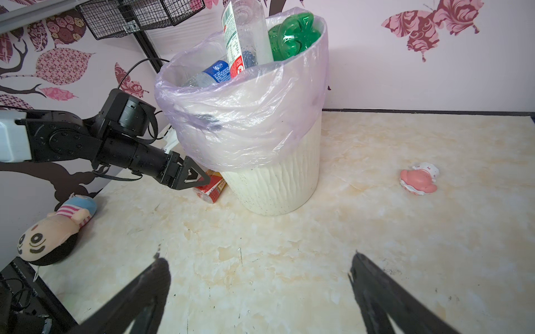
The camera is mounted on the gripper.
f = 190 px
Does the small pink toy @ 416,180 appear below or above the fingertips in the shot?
above
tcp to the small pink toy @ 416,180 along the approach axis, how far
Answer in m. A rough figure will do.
about 0.25 m
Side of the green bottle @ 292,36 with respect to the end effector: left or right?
right
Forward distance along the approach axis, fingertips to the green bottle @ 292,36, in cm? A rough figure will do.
about 25 cm
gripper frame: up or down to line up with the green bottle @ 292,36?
up
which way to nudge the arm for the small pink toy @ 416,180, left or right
right
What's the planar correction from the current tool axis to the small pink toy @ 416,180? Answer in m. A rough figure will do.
right 0.30 m, down 0.11 m
